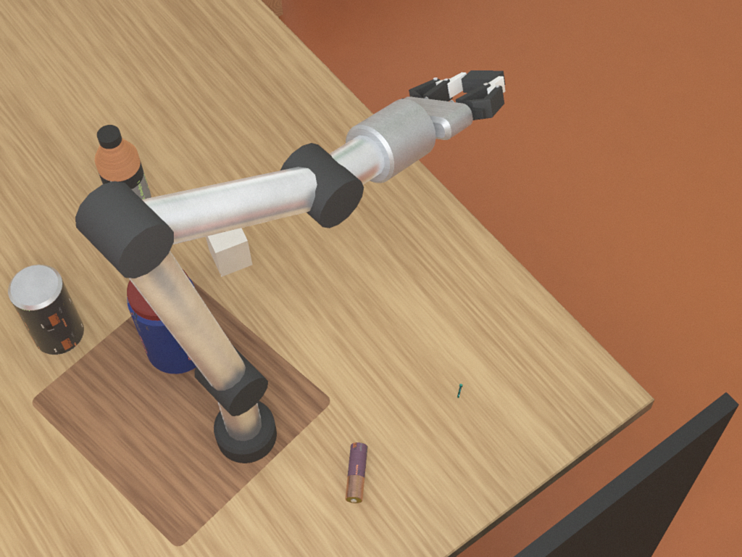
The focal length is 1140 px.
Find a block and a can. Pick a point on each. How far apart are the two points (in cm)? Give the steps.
Block: pixel (230, 251), depth ≈ 149.4 cm
Can: pixel (46, 309), depth ≈ 138.1 cm
Difference across the image ≈ 22.1 cm
Depth difference = 149.4 - 138.1 = 11.3 cm
Distance = sqrt(difference across the image^2 + depth difference^2) = sqrt(22.1^2 + 11.3^2) = 24.8 cm
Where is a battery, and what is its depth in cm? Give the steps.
Location: (356, 473)
Opposite edges: (353, 503), (359, 442)
Span in pixels = sqrt((359 - 353)^2 + (503 - 442)^2) = 61 px
Physical span ≈ 7.4 cm
Distance from the camera = focal length * physical span / span in pixels = 1140 * 7.4 / 61 = 138.3 cm
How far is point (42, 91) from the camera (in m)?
1.72
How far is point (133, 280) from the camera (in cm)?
99.9
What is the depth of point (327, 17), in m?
2.69
